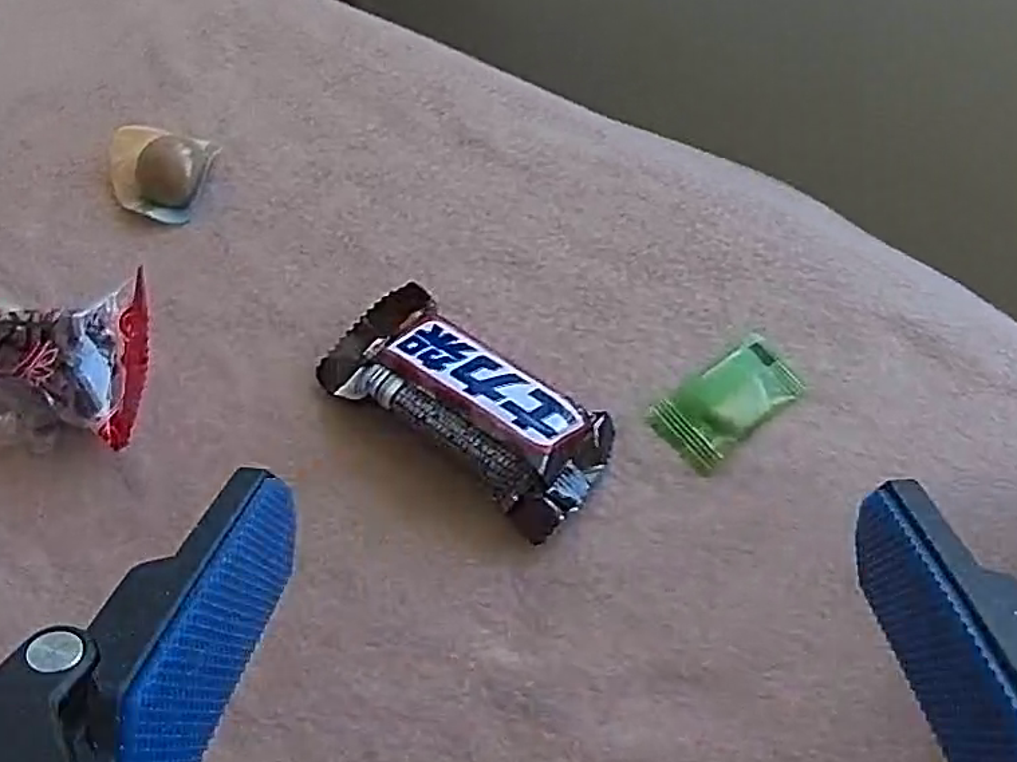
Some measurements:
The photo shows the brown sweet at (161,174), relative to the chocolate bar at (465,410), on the left.
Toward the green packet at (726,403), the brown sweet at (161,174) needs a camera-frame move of 18.5 cm right, 7.1 cm down and 2.8 cm back.
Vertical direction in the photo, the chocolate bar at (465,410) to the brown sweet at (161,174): up.
